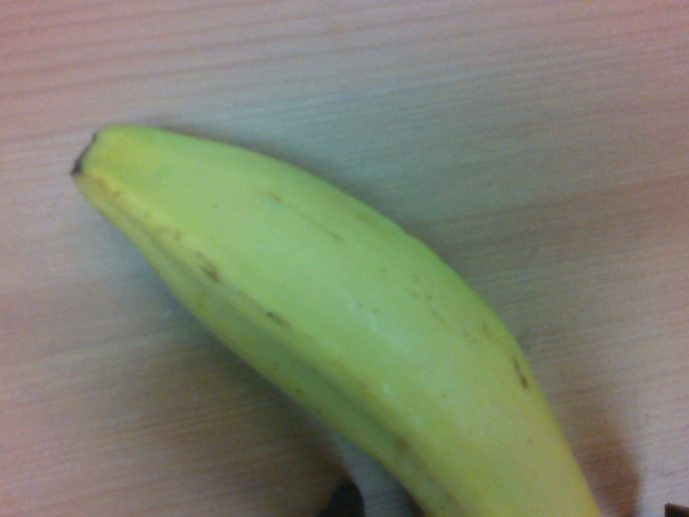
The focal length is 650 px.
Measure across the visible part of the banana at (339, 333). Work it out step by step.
Real size ≈ 3.3 cm
Opposite edges: (289, 394), (419, 240)
Apparent size = √((419 - 289)² + (394 - 240)²) = 202 px
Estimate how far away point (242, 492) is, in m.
0.13
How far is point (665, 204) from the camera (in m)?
0.14
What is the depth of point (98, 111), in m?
0.12
